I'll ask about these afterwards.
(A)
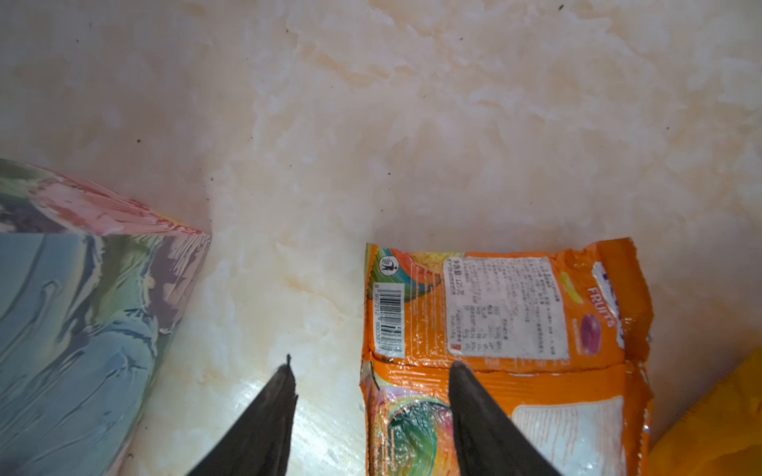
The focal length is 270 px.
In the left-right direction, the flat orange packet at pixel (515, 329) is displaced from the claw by 7.5cm right.
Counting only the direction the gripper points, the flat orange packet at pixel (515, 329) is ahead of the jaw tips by 3.6cm.
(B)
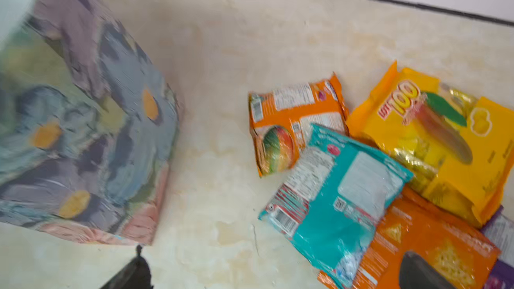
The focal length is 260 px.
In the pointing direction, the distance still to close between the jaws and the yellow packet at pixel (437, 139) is 20.7cm.
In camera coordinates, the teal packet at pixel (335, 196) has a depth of 31.2cm.
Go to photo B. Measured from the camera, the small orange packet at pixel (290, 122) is 38.0cm away.
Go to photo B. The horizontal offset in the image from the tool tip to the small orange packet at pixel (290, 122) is 2.9cm right.
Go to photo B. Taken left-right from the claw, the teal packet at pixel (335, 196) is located 7.7cm right.
